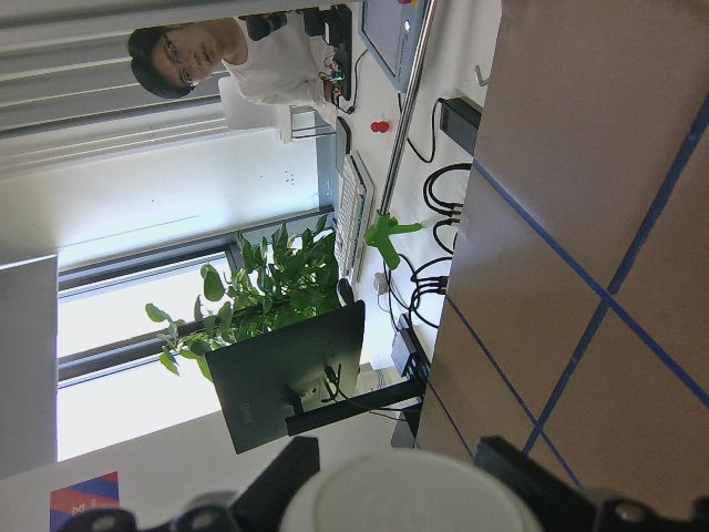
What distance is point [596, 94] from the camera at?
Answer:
Roughly 42.6 cm from the viewpoint.
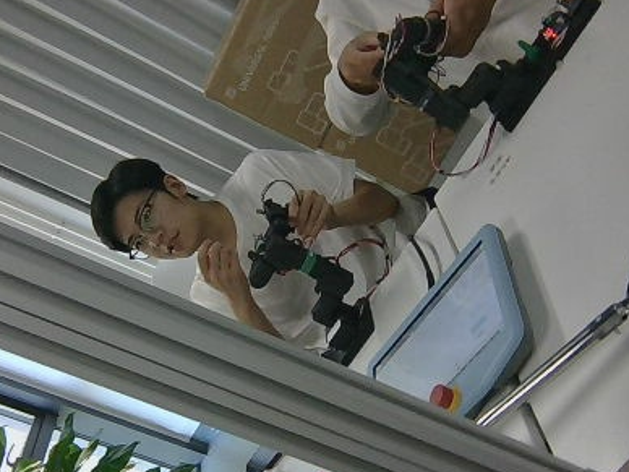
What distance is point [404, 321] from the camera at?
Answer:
Roughly 103.7 cm from the viewpoint.
